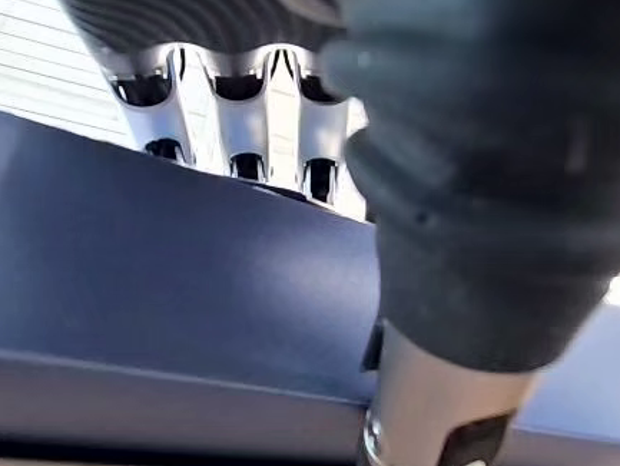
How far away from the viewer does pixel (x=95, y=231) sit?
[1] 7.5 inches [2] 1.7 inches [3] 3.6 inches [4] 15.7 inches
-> [3] 3.6 inches
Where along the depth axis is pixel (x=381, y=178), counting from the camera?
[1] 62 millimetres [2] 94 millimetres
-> [1] 62 millimetres
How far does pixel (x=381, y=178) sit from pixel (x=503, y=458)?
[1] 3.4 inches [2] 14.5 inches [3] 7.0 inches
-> [1] 3.4 inches
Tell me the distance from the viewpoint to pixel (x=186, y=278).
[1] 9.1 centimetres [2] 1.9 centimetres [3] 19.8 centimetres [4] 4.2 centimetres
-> [1] 9.1 centimetres
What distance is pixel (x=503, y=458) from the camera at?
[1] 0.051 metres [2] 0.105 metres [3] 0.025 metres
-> [2] 0.105 metres
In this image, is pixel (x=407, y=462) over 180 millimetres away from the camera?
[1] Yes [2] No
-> [2] No
